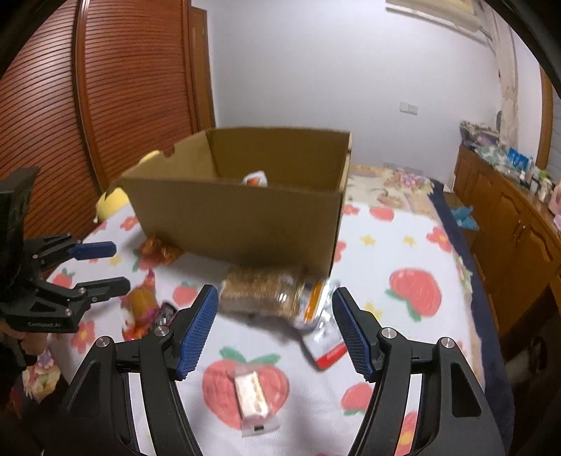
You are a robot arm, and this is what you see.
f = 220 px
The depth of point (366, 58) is one thousand two hundred fifty-six millimetres.
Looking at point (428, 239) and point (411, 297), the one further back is point (428, 239).
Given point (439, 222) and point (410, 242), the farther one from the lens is point (439, 222).
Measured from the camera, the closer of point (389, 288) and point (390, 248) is point (389, 288).
